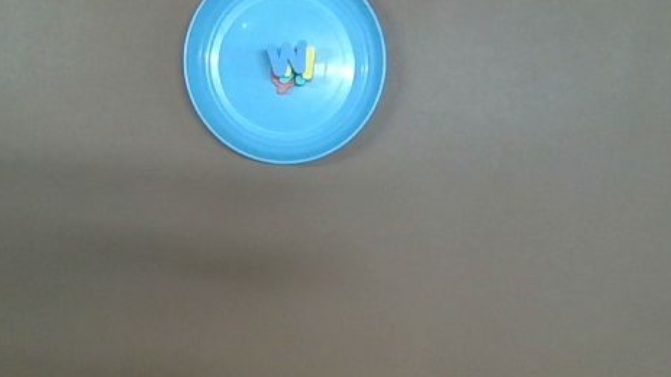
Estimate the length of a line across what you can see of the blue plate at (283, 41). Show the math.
True size ≈ 19.6 cm
Edges: (184, 60), (384, 60)
Apparent size = 384 − 184 = 200 px
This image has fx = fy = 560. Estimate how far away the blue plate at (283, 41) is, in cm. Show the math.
Distance from the camera = focal length × true size ÷ apparent size = 560 × 19.6 ÷ 200 = 54.9 cm
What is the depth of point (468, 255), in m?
0.582
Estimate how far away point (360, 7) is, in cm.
54.1
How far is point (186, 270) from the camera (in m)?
0.601
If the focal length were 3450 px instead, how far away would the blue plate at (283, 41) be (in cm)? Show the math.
Distance from the camera = focal length × true size ÷ apparent size = 3450 × 19.6 ÷ 200 = 338.1 cm
